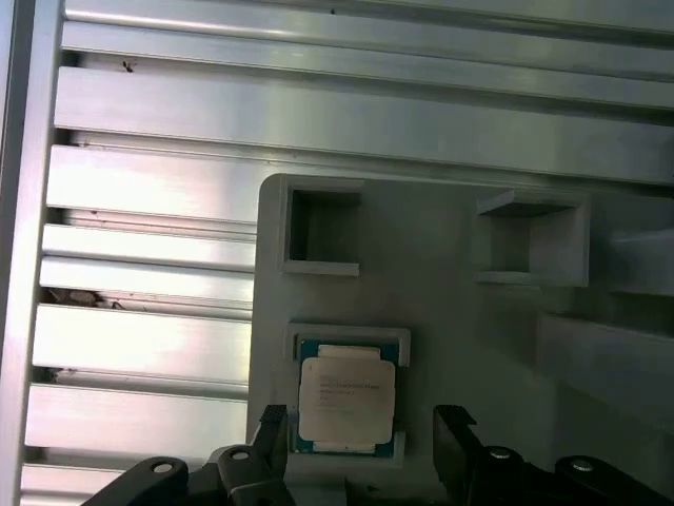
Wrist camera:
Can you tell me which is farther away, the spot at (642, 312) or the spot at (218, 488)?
The spot at (642, 312).

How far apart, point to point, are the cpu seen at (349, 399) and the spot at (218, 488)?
~9.5 cm.

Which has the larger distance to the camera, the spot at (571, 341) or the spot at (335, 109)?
The spot at (335, 109).

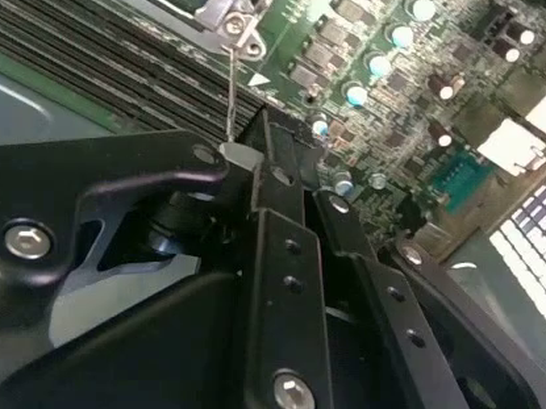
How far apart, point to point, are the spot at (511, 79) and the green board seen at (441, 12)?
~4.3 cm.

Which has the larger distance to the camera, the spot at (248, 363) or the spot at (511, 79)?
The spot at (511, 79).

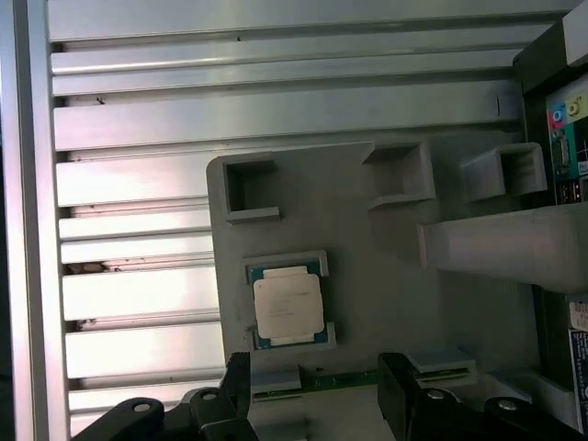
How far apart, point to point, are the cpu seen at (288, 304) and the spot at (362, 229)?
~7.2 cm.

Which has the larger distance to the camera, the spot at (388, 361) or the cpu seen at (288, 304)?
The cpu seen at (288, 304).

